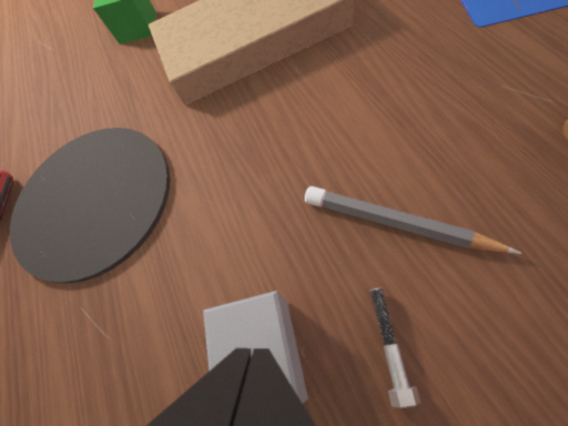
farther one between the bolt at x=393, y=356 and the coaster at x=90, y=205:
the coaster
nearer of the surface at x=524, y=335 and the cube at x=127, y=18:
the surface at x=524, y=335
the pencil at x=404, y=221 z-depth:
14.5 cm
farther from camera (the block at x=255, y=332 vs the box at x=240, y=38):
the box
the surface at x=533, y=348 depth:
12.4 cm
the surface at x=408, y=195 depth value:
15.9 cm
range to the surface at x=22, y=249:
18.5 cm
